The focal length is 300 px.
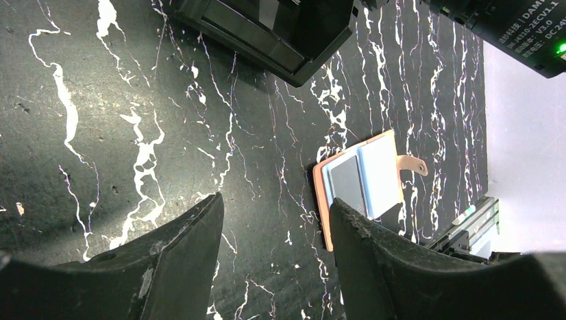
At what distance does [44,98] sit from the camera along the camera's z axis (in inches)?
6.99

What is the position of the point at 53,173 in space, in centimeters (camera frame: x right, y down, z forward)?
(-14.4, 0.9, 18.1)

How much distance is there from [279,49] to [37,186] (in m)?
0.193

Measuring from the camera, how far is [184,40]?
0.231m

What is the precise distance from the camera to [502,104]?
66.0cm

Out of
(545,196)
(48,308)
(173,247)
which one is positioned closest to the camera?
(48,308)

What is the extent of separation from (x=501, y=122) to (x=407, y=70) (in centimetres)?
38.2

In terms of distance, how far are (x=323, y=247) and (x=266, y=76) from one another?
0.655 ft

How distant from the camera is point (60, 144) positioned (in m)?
0.184

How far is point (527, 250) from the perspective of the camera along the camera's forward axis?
0.696 meters

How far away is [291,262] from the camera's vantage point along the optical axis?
1.021 feet

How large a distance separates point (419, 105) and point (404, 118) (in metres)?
0.050

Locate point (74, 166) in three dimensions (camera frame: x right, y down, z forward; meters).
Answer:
(-0.136, 0.004, 0.188)

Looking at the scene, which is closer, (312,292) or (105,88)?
(105,88)

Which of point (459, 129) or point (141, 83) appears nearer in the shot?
point (141, 83)

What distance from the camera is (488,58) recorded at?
0.660 meters

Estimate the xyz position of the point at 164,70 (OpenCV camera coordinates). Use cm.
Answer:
(-8.9, -6.7, 22.3)

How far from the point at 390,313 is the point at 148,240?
0.228ft

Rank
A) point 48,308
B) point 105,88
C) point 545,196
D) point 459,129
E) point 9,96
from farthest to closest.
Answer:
point 545,196
point 459,129
point 105,88
point 9,96
point 48,308

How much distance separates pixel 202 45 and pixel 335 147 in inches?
7.25

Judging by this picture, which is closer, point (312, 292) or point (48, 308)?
point (48, 308)

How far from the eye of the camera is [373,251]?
0.080 meters

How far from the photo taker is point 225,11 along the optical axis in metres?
0.209
